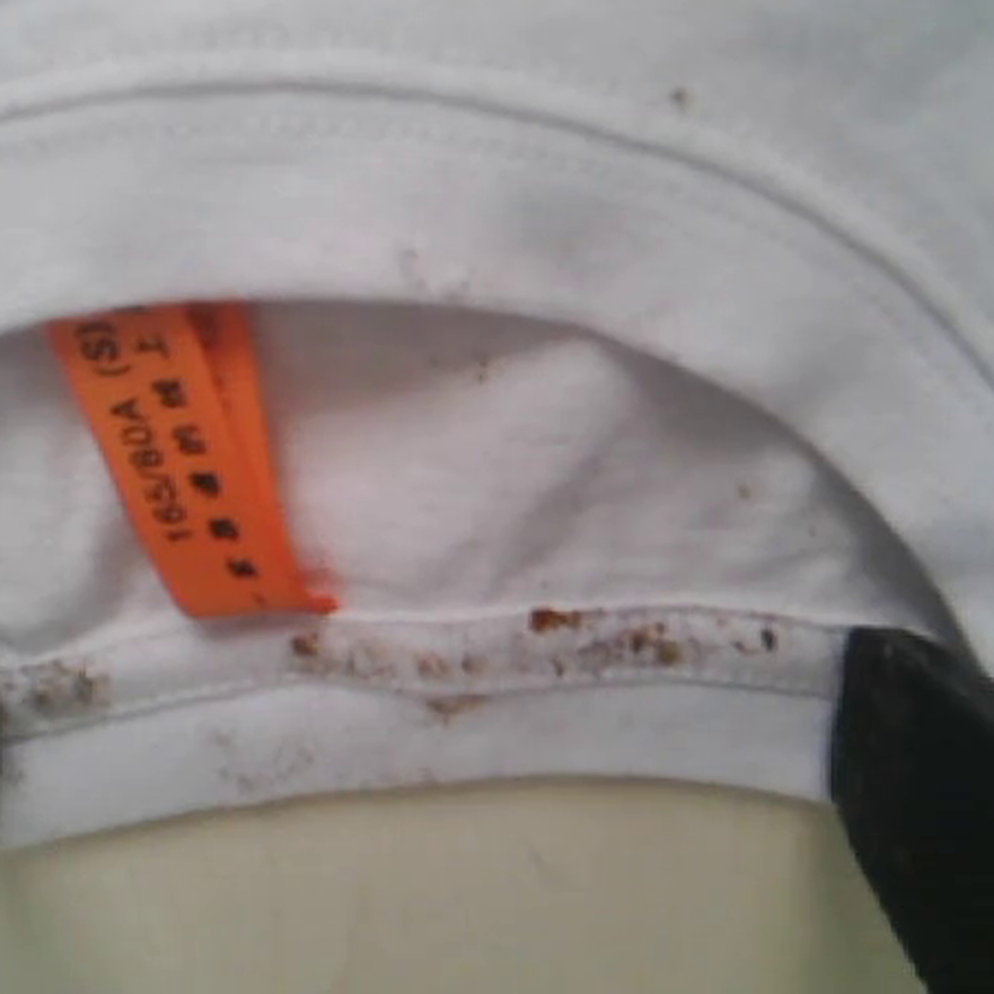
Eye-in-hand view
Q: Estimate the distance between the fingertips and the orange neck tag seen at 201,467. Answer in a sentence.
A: The gap is 4 centimetres.
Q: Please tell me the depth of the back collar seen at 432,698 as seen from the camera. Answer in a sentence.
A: I'd estimate 12 centimetres.
